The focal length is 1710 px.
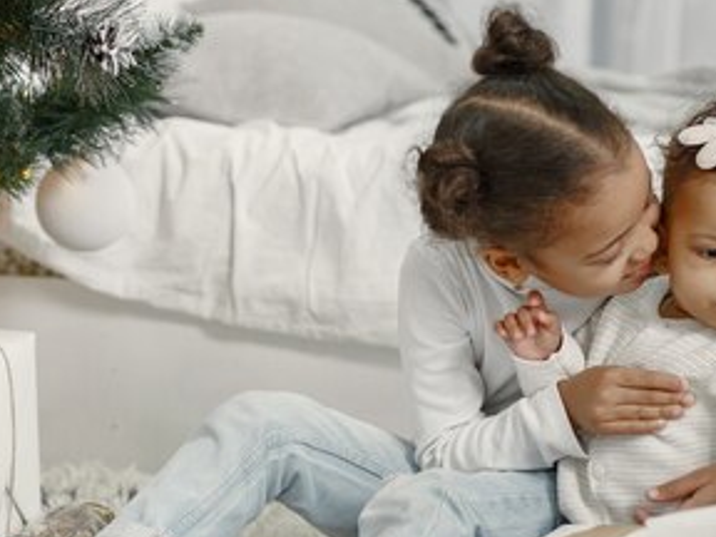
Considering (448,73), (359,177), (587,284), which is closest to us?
(587,284)

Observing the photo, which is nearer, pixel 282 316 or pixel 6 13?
pixel 6 13

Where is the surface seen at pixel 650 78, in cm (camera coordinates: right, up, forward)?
(41, 26, 239)

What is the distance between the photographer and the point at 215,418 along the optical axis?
4.94 feet

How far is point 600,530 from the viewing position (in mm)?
1343

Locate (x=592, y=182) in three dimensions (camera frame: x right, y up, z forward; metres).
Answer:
(0.19, 0.07, 1.37)

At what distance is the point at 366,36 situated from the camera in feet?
8.09

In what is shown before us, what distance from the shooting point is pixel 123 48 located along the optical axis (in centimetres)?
150

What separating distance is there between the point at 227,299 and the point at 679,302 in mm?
633

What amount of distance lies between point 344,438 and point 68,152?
14.4 inches

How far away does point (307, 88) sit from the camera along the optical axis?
2.04m

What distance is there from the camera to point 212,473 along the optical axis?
146 cm

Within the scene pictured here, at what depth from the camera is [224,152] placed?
1941mm

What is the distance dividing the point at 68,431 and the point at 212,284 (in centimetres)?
26

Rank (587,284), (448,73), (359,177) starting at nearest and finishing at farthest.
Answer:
(587,284) → (359,177) → (448,73)

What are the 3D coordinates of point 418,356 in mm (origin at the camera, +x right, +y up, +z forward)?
(54, -79, 1528)

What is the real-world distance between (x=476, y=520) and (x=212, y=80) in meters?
0.80

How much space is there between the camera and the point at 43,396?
6.56ft

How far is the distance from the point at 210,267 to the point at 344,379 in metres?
0.20

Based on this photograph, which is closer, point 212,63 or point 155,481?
point 155,481

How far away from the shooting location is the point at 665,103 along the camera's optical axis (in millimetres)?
2215

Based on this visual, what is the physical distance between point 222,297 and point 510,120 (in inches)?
23.8
